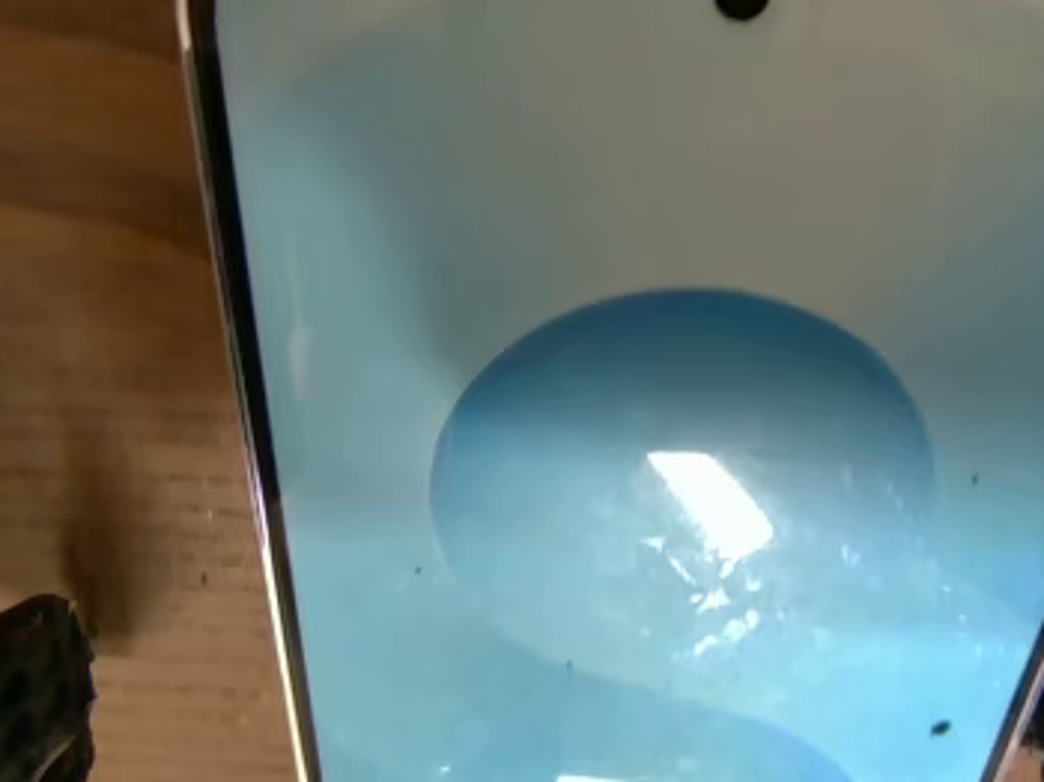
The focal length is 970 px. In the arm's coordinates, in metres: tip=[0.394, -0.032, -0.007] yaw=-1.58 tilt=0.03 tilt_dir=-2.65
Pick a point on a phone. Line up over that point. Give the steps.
Phone: at (726, 180)
Going straight down, the gripper lands at: (549, 661)
Gap right in the image ≈ 0.012 m
Gap up in the image ≈ 0.052 m
Image right, in the arm's axes = (cos(yaw), sin(yaw)) = (cos(-1.58), sin(-1.58)) = (-0.009, -1.000)
Image up, in the arm's axes = (-sin(yaw), cos(yaw)) = (1.000, -0.009)
Move = gap right × image right + gap up × image up = 0.012 × (-0.009, -1.000) + 0.052 × (1.000, -0.009) = (0.052, -0.012) m
Goal = tip + move = (0.394, -0.032) + (0.052, -0.012) = (0.446, -0.044) m
Distance to move = √(0.052² + (-0.012)²) = 0.053 m
Lined up to begin with (within 0.02 m)? 0.053 ≥ 0.02, so no
